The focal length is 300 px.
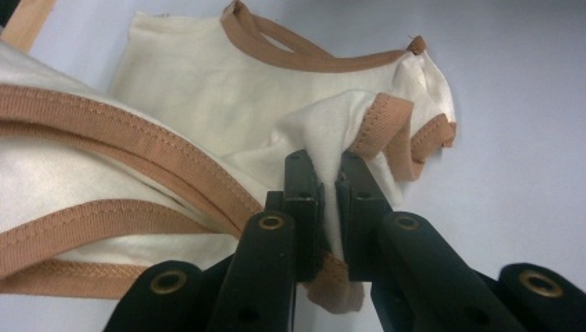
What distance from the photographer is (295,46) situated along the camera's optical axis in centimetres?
20.4

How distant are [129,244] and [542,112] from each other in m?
0.199

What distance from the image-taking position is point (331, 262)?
0.086 m

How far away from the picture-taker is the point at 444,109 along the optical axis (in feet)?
0.496

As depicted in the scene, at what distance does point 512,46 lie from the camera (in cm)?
16.6

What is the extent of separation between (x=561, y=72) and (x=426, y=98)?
0.250ft

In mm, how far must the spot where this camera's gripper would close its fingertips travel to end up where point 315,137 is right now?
17

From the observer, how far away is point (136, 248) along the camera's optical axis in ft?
0.367

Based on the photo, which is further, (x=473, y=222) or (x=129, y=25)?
(x=129, y=25)

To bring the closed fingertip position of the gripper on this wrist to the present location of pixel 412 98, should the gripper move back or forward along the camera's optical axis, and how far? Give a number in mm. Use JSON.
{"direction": "forward", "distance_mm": 37}

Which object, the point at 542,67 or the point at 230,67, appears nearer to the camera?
the point at 542,67

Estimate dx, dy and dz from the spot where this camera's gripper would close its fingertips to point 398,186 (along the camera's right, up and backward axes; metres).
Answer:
(0.044, -0.004, -0.040)

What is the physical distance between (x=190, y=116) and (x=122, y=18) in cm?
14.5

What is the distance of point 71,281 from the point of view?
0.103 meters

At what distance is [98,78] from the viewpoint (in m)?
0.246

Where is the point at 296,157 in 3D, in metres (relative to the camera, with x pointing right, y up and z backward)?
(0.002, 0.003, -0.110)

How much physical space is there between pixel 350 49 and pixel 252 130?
82 millimetres

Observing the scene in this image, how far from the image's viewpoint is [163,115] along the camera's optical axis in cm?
21.1

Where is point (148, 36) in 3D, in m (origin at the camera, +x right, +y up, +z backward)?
(-0.119, 0.108, -0.248)

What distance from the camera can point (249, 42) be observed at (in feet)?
0.693

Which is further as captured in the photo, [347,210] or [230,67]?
[230,67]

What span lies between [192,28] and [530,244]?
257 millimetres

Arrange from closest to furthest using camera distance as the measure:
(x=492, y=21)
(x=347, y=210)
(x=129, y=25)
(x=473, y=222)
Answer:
(x=347, y=210)
(x=473, y=222)
(x=492, y=21)
(x=129, y=25)

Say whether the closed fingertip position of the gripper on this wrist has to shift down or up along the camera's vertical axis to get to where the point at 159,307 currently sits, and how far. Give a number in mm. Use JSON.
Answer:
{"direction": "down", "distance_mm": 18}

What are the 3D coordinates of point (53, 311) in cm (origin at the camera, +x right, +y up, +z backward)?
(-14.4, -8.8, -17.9)

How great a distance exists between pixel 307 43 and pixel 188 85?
0.294 ft

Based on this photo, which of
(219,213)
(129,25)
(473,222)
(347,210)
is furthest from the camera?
(129,25)
